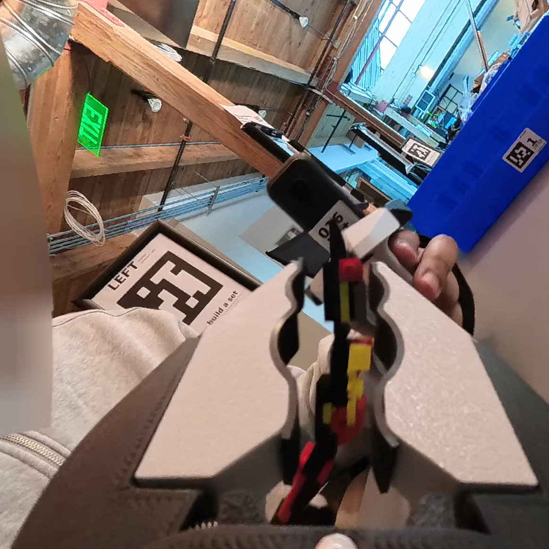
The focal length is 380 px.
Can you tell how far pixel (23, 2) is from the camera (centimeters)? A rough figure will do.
199 cm

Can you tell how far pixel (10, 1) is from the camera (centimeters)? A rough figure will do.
200 cm

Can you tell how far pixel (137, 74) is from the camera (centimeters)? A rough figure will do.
231 cm

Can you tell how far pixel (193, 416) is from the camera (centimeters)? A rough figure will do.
8 cm

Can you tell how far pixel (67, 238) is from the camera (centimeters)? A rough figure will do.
364 cm

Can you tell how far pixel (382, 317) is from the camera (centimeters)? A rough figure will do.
10 cm

